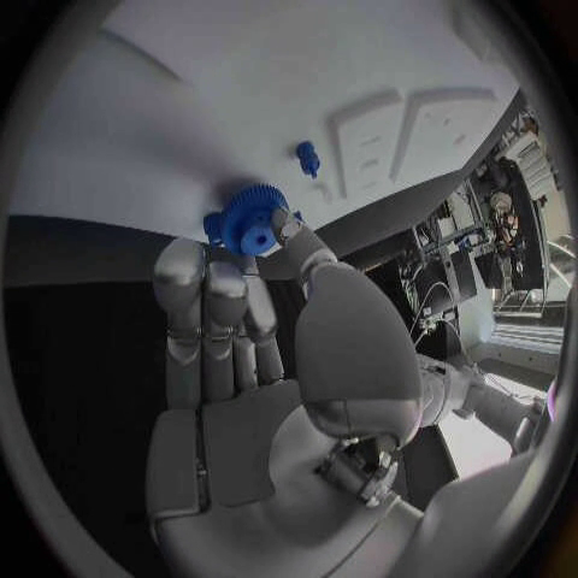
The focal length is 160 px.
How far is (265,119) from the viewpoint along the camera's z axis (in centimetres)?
7.3

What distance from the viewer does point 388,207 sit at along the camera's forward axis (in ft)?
0.842

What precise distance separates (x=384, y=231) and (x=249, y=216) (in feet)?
1.569

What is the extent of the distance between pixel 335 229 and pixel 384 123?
0.218m

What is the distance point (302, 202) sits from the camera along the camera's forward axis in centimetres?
17.0

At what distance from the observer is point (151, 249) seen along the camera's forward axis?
0.143m

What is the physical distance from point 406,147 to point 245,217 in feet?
0.508

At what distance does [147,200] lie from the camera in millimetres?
85

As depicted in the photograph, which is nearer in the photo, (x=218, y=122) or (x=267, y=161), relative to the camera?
(x=218, y=122)

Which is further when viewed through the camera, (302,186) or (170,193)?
(302,186)

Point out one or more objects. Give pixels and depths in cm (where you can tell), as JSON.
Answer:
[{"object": "gear", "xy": [249, 230], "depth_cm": 11.1}, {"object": "board", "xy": [241, 84]}, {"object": "small blue peg", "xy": [308, 158], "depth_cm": 9.5}]

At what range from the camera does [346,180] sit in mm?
137

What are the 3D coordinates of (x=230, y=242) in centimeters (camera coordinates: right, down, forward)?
(-4.2, -2.8, 12.2)

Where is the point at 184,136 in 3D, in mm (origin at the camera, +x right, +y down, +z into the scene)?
(-53, -64, 63)

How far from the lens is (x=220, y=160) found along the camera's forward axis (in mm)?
88

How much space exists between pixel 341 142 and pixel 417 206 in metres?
0.336

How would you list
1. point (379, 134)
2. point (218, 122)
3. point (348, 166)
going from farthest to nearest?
point (348, 166) > point (379, 134) > point (218, 122)

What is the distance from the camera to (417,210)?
0.307 meters
